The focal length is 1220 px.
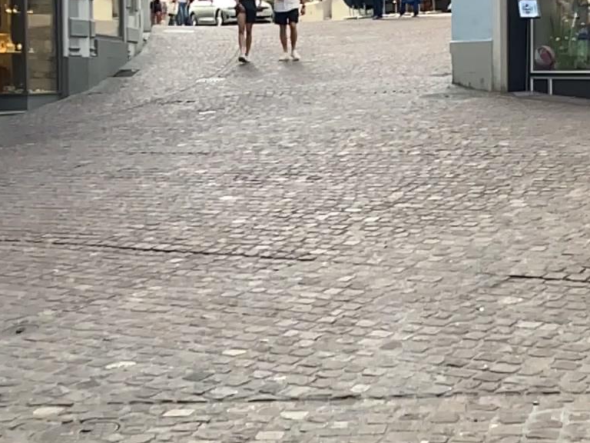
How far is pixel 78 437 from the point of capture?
4091 millimetres

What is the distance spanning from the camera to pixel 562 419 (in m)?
3.76

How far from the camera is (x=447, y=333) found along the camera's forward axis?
498cm

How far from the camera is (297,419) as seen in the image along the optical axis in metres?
4.06
